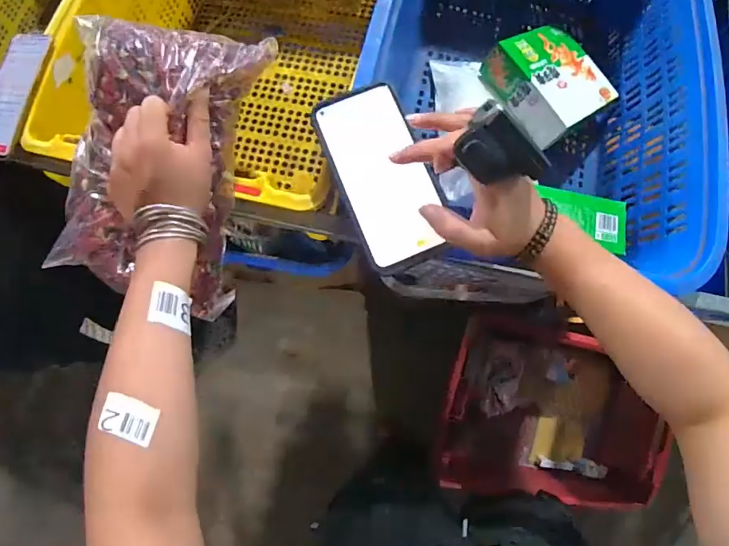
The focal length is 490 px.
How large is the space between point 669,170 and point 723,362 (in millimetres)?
342

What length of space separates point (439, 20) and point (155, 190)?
600 mm

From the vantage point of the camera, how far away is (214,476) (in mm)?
1343

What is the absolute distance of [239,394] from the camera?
4.482ft

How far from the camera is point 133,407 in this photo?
285 millimetres

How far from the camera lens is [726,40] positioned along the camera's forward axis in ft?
1.77

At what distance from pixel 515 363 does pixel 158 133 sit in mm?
1133

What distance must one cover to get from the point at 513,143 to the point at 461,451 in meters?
1.20

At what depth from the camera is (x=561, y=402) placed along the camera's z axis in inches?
50.17

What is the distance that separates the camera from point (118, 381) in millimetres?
297

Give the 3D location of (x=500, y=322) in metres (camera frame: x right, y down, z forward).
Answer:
(0.346, 0.130, 1.224)

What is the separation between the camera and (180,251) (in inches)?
14.37

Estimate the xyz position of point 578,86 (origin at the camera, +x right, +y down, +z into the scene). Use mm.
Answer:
(314, -273, 637)

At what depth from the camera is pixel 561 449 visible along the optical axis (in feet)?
4.26

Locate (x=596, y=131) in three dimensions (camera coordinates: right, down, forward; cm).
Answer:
(38.0, -22.8, 71.8)

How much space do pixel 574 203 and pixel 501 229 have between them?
260mm

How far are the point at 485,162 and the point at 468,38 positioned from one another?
55.6cm

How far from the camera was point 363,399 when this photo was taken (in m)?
1.35
